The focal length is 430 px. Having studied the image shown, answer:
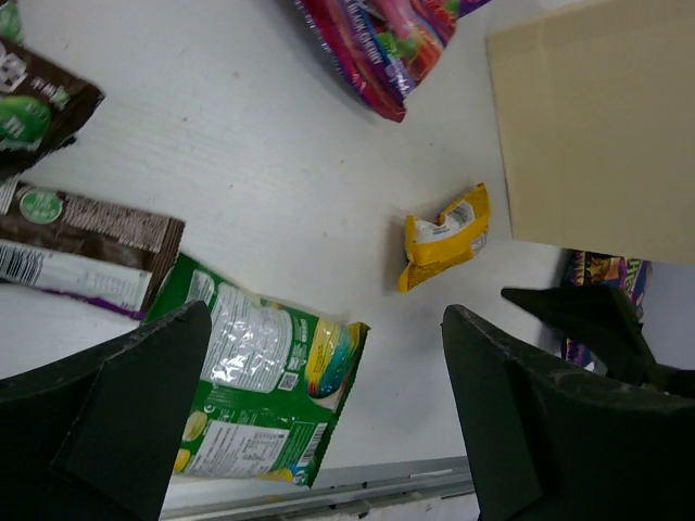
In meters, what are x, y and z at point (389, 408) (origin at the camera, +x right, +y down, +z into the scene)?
(0.046, 0.134, 0.395)

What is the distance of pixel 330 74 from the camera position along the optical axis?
29.8cm

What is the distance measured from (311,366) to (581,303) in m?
0.204

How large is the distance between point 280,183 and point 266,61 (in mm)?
77

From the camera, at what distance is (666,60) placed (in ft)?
0.957

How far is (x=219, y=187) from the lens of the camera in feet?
0.869

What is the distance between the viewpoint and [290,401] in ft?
0.934

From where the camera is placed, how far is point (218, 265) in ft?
0.898

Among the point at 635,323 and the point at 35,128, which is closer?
the point at 35,128

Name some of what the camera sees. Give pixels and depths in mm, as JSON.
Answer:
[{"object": "small brown bars", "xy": [87, 244], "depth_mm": 214}]

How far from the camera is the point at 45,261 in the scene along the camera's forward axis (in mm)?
204

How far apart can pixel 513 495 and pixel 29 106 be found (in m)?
0.220

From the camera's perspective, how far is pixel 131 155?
23.3 cm

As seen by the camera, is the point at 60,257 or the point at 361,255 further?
the point at 361,255

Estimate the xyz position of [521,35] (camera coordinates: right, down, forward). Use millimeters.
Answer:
(155, -195, 359)

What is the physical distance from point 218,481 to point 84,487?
10.29 inches

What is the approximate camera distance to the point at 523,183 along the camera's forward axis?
0.425m

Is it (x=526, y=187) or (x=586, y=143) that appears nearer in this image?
(x=586, y=143)
